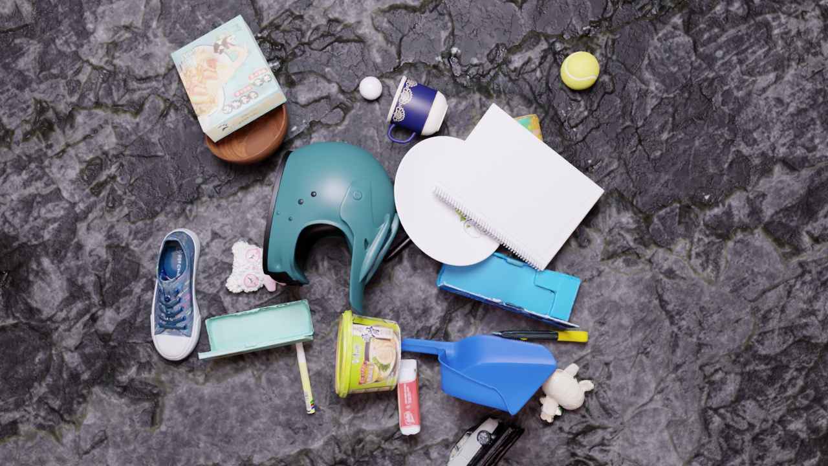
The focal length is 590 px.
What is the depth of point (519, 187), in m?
1.000
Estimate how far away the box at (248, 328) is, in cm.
103.3
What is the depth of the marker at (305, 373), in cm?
107.3
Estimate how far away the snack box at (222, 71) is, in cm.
101.7
